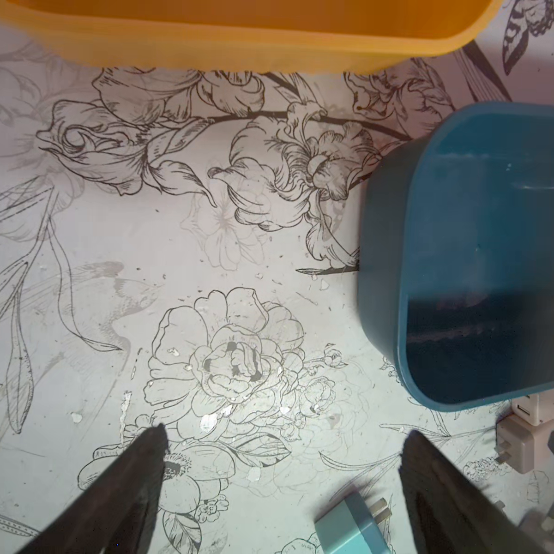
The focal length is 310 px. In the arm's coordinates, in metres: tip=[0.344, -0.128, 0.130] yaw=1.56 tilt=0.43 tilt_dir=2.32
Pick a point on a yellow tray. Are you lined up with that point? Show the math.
Yellow tray: at (240, 35)
Where the gripper would land: (229, 322)
Gap right in the picture ≈ 0.000 m
Gap up in the picture ≈ 0.129 m
Picture right, in the arm's axes = (cos(yaw), sin(yaw)) = (cos(1.56), sin(1.56)) = (0.011, 1.000)
Picture up, in the arm's axes = (-sin(yaw), cos(yaw)) = (-1.000, 0.011)
Move = gap right · picture right + gap up · picture up = 0.000 · (0.011, 1.000) + 0.129 · (-1.000, 0.011) = (-0.129, 0.001) m
Target = tip + move = (0.344, -0.128) + (-0.129, 0.001) = (0.215, -0.127) m
Length of the move = √((-0.129)² + 0.001²) = 0.129 m
Lined up (within 0.02 m)? 0.129 ≥ 0.02, so no
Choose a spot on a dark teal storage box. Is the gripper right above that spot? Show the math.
Dark teal storage box: at (526, 214)
Where the gripper would land: (229, 322)
Gap right in the picture ≈ 0.253 m
Gap up in the picture ≈ 0.065 m
Picture right, in the arm's axes = (cos(yaw), sin(yaw)) = (cos(1.56), sin(1.56)) = (0.011, 1.000)
Picture up, in the arm's axes = (-sin(yaw), cos(yaw)) = (-1.000, 0.011)
Move = gap right · picture right + gap up · picture up = 0.253 · (0.011, 1.000) + 0.065 · (-1.000, 0.011) = (-0.062, 0.254) m
Target = tip + move = (0.344, -0.128) + (-0.062, 0.254) = (0.282, 0.126) m
Length of the move = √((-0.062)² + 0.254²) = 0.261 m
Lined up (within 0.02 m)? 0.261 ≥ 0.02, so no
